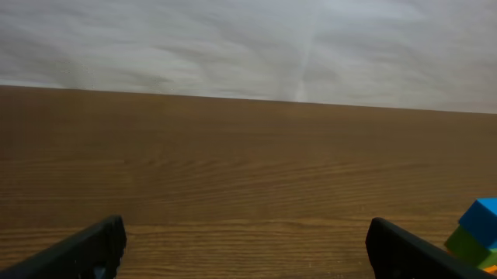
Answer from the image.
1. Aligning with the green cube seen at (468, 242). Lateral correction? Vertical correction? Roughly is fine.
Depth aside, aligning with the green cube seen at (468, 242) needs a move of 0.20 meters to the right and 0.10 meters down.
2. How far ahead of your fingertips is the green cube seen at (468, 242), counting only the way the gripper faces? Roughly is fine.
The fingertips would draw level with the green cube seen at (468, 242) after a forward move of 0.09 meters.
